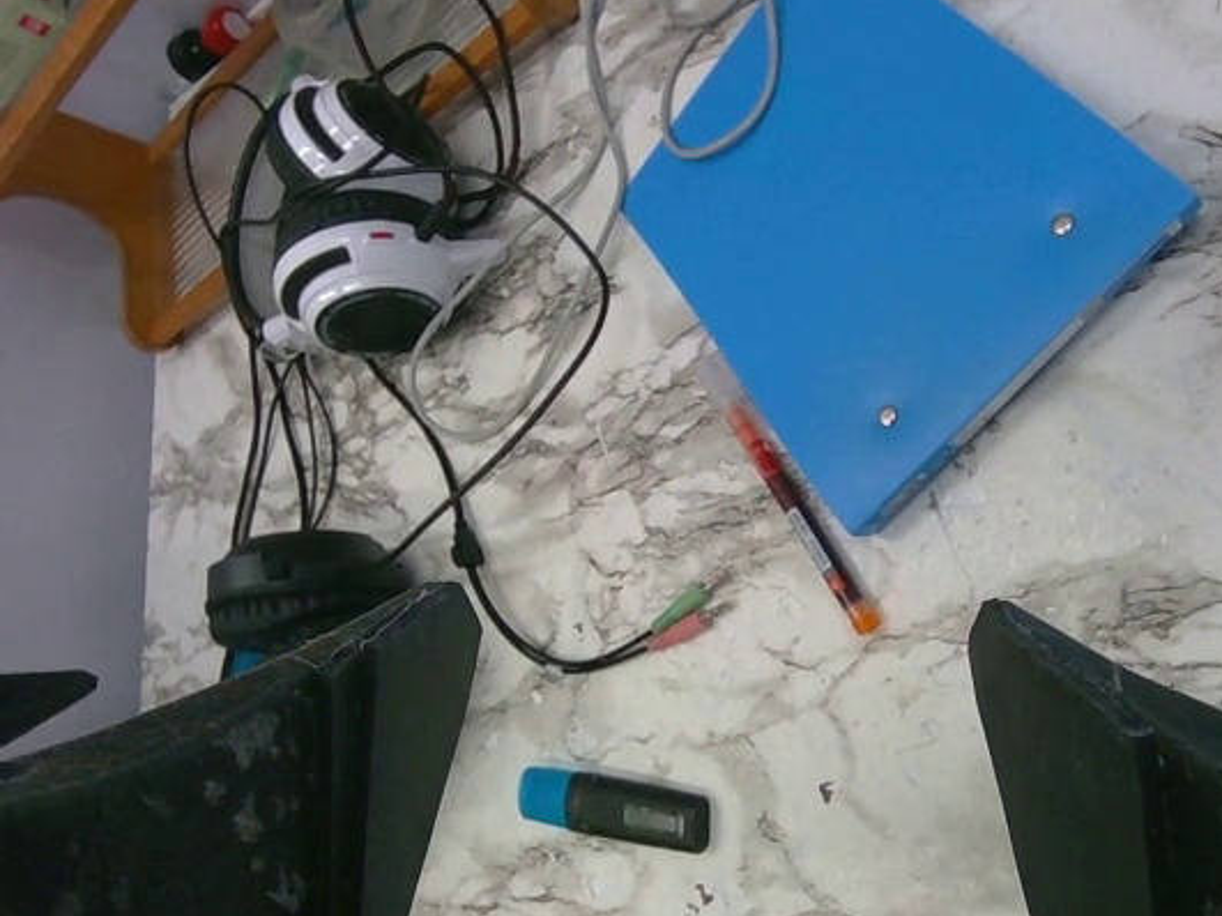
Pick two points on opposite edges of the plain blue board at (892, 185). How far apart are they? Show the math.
Real size ~ 15.8 cm
Endpoints: (725, 355), (1018, 59)
Apparent size = sqrt((1018 - 725)**2 + (355 - 59)**2) = 416 px
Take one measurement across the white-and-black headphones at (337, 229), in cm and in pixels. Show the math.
Real size ~ 12.2 cm
Endpoints: (272, 297), (433, 132)
Apparent size = sqrt((433 - 272)**2 + (297 - 132)**2) = 231 px
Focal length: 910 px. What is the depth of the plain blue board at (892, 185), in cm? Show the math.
Distance from the camera = focal length * real size / apparent size = 910 * 15.8 / 416 = 34.6 cm
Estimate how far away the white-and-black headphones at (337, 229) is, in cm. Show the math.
Distance from the camera = focal length * real size / apparent size = 910 * 12.2 / 231 = 48.1 cm
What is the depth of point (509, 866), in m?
0.460
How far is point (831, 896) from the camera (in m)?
0.352
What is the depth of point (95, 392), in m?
0.782
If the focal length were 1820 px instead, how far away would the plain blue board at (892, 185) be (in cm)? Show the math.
Distance from the camera = focal length * real size / apparent size = 1820 * 15.8 / 416 = 69.1 cm
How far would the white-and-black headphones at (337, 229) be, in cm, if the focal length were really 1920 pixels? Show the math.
Distance from the camera = focal length * real size / apparent size = 1920 * 12.2 / 231 = 101.4 cm
